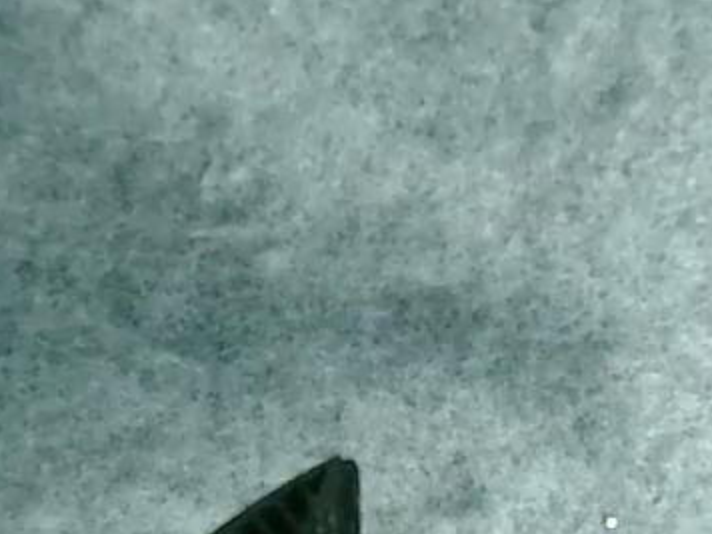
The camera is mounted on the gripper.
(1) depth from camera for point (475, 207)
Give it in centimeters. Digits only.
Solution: 14.4
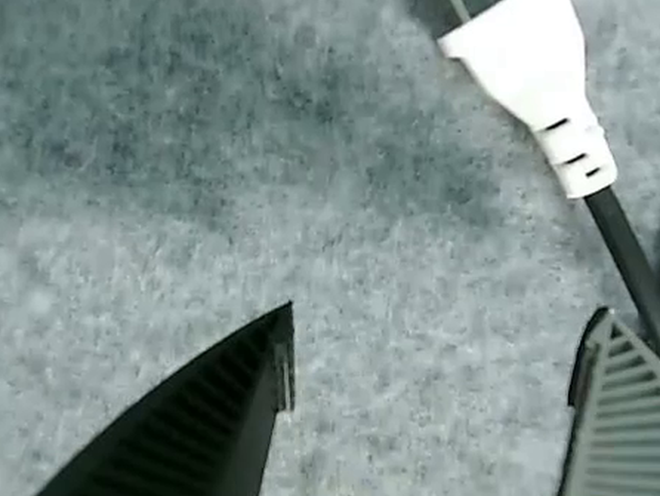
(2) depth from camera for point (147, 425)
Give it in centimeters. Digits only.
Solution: 9.5
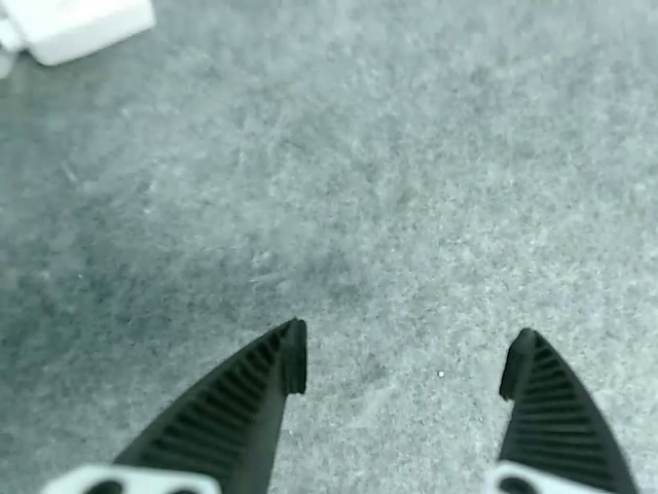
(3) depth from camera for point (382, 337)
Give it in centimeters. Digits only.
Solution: 18.8
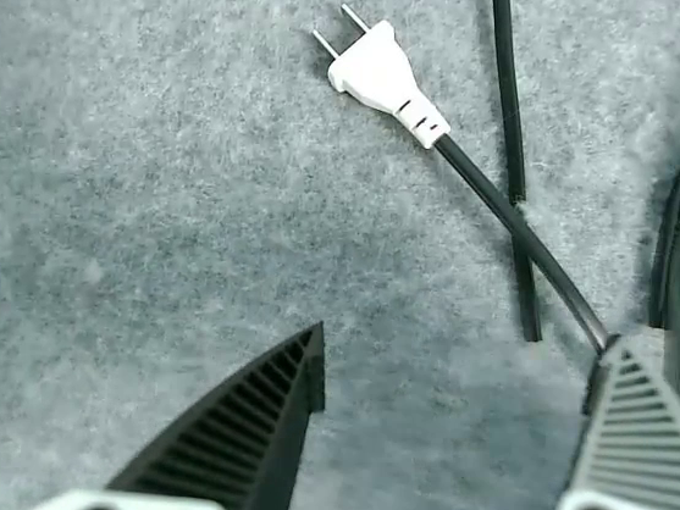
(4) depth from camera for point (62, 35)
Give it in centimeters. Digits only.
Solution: 18.2
